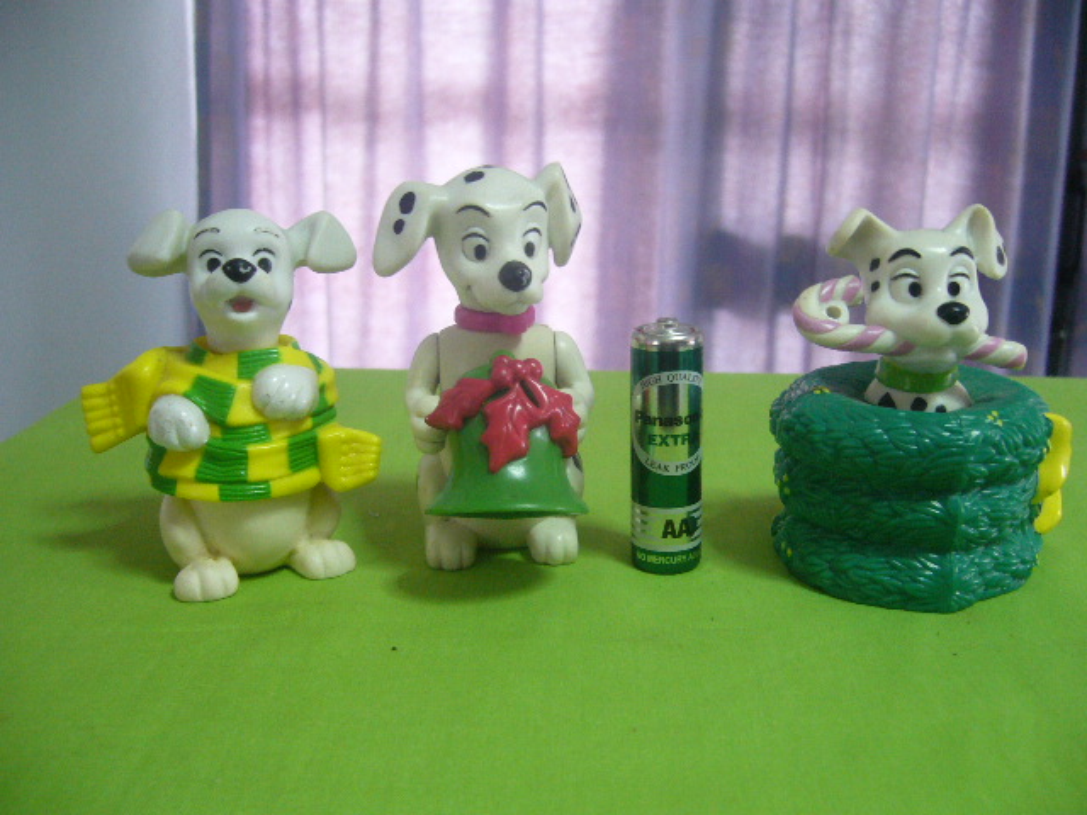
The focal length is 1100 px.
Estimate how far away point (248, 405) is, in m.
0.204
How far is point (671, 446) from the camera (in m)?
0.214
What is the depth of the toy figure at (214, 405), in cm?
22.4
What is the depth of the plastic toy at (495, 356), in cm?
23.0
